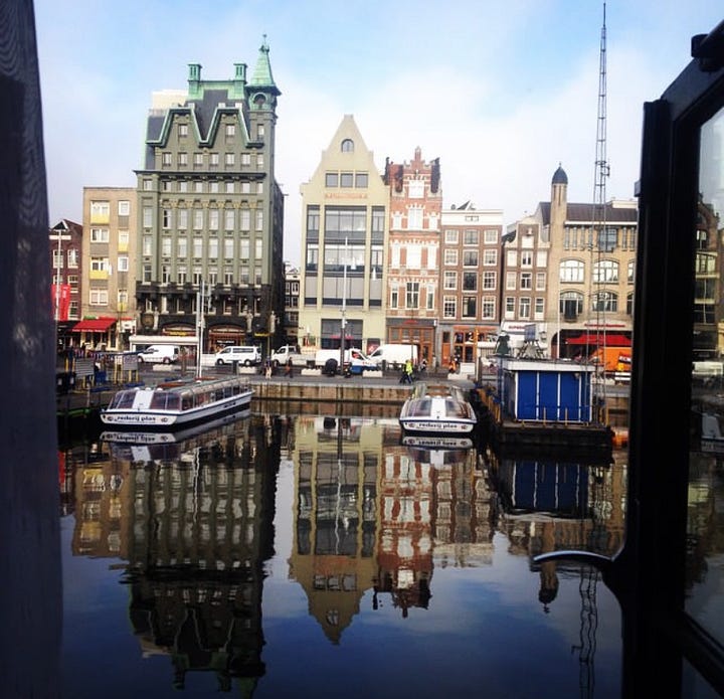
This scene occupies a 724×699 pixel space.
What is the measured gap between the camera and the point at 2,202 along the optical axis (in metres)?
2.33

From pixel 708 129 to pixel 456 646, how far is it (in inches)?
377

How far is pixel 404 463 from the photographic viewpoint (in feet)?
84.4

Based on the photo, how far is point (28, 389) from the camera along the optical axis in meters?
2.41

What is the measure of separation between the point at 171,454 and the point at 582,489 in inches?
545

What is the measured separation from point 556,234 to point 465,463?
39.0 metres

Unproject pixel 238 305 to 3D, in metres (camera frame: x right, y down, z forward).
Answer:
(-10.75, -3.86, 65.44)

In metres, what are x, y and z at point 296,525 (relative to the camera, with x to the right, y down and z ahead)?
(-1.51, 4.03, 17.17)

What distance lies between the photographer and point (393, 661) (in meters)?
10.1

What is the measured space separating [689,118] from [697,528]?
1.33 meters

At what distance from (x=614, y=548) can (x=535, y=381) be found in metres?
14.8

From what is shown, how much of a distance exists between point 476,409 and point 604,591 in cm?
2689

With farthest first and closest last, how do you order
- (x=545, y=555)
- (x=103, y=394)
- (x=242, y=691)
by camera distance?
1. (x=103, y=394)
2. (x=242, y=691)
3. (x=545, y=555)

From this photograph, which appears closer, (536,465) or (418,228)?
(536,465)

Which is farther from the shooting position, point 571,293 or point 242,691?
point 571,293

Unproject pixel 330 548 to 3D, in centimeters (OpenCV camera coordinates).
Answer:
(-65, 410, 1543)

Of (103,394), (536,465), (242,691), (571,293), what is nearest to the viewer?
(242,691)

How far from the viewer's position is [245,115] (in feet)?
220

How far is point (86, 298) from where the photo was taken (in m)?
67.8

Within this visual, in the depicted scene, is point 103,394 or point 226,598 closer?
point 226,598

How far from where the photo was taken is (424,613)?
11898 millimetres

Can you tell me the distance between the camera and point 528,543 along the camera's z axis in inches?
648

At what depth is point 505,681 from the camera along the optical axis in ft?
31.0
